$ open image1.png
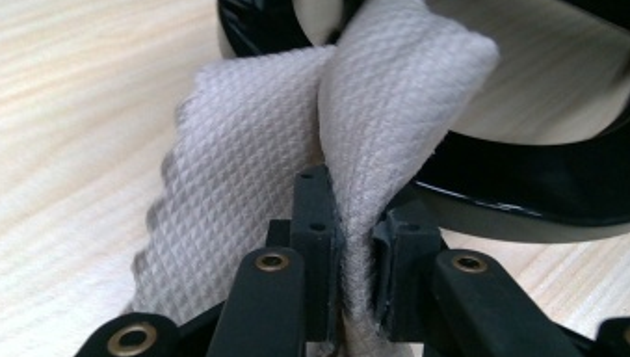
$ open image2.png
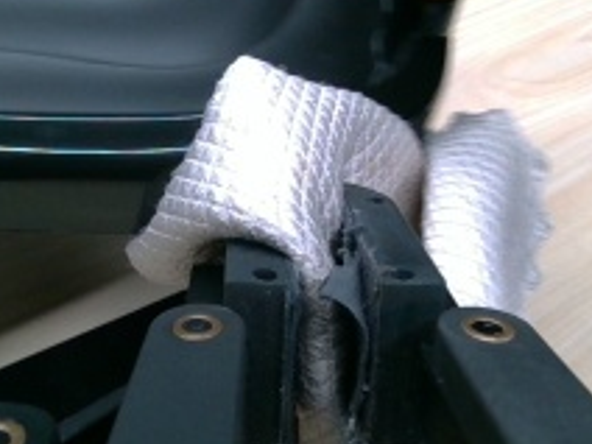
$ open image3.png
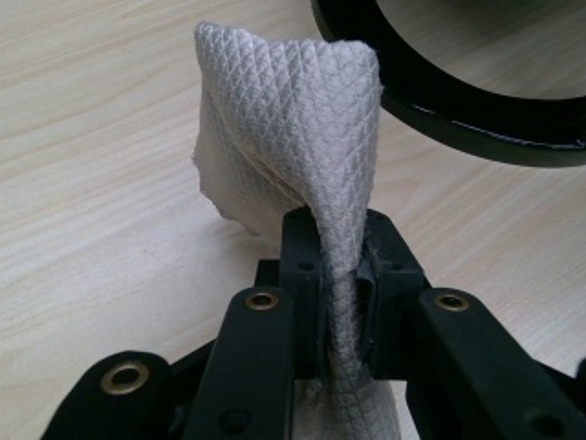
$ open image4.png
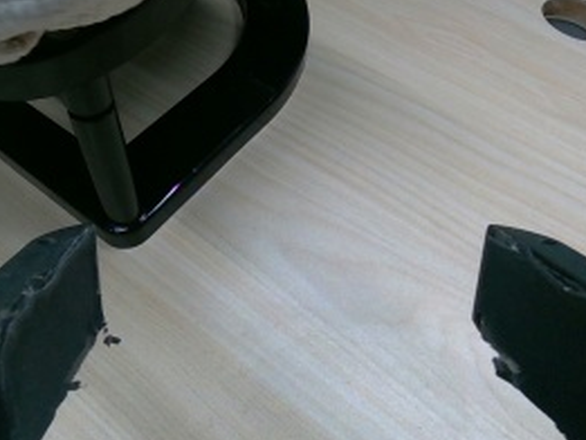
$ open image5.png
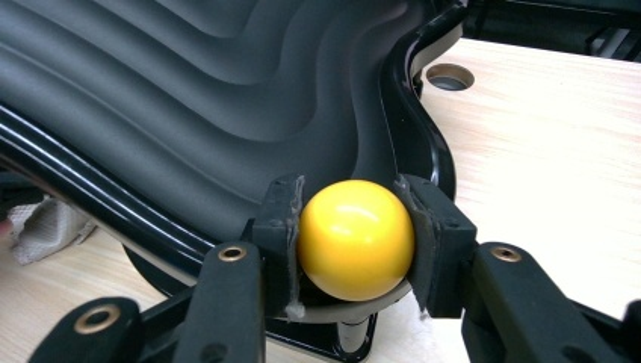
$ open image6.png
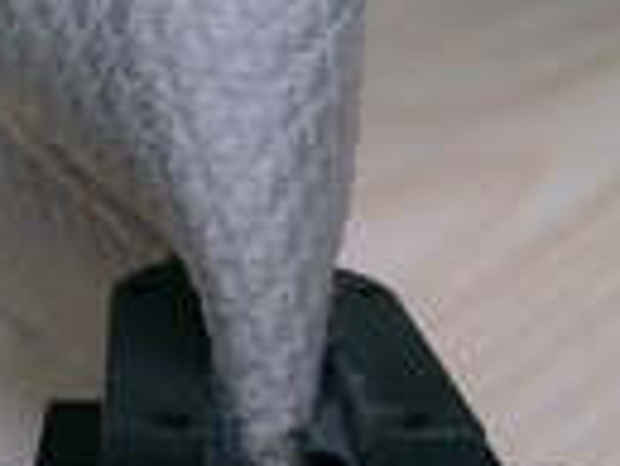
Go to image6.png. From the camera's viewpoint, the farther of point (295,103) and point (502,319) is point (502,319).
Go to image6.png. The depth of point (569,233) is 222 millimetres.
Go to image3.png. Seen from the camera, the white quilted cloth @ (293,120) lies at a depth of 87 millimetres.
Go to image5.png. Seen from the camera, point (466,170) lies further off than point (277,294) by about 193 millimetres.
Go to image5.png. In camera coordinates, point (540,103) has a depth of 316 millimetres.
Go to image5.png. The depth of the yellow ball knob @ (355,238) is 81 millimetres.
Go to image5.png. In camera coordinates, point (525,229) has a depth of 236 millimetres.
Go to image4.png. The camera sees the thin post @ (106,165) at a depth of 178 millimetres.
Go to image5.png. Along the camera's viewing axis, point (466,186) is 261 millimetres out.
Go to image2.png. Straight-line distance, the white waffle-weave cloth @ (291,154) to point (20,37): 72 millimetres.
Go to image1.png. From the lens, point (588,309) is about 141 millimetres away.
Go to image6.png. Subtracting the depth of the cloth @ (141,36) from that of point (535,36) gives 153 millimetres.
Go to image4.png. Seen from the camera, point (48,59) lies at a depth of 128 millimetres.
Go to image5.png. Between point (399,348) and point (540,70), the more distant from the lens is point (540,70).
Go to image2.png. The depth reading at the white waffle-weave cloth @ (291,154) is 92 millimetres.
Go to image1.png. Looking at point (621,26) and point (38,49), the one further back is point (621,26).
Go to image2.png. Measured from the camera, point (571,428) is 57 millimetres away.
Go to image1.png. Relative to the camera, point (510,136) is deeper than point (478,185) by 61 millimetres.
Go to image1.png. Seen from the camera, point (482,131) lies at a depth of 184 millimetres.
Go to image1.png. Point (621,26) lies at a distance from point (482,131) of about 135 millimetres.
